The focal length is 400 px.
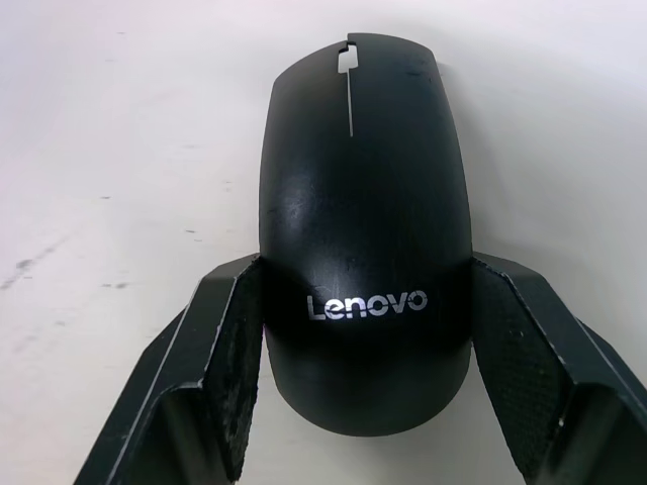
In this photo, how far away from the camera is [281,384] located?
0.097m

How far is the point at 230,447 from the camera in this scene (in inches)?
2.59

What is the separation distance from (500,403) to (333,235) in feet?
0.159

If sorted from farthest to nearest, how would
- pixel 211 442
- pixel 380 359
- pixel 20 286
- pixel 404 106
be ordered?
pixel 20 286 > pixel 404 106 > pixel 380 359 > pixel 211 442

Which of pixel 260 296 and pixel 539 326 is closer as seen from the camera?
pixel 539 326

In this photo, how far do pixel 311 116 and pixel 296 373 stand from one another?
6.6 cm

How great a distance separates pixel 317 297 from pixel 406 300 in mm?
19

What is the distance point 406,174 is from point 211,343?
5.9 cm

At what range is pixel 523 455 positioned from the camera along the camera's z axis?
6.8cm

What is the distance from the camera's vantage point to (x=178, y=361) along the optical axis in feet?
0.198

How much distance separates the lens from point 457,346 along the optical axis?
0.091m

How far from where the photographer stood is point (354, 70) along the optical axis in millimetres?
111

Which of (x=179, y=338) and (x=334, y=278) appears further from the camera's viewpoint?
(x=334, y=278)

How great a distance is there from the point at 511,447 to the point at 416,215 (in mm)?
50

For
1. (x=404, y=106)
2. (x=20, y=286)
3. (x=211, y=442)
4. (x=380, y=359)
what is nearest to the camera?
(x=211, y=442)

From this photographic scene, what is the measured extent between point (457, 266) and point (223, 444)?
0.061 metres

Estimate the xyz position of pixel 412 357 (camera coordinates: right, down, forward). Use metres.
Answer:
(0.020, 0.026, 0.086)

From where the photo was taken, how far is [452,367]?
0.092 metres

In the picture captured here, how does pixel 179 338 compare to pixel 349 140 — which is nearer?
pixel 179 338

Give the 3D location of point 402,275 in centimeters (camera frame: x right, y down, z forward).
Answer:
(1.8, 0.8, 8.7)

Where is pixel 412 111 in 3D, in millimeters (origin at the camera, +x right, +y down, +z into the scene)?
(24, -34, 106)

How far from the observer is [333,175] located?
0.316 ft

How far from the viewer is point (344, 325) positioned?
86 millimetres
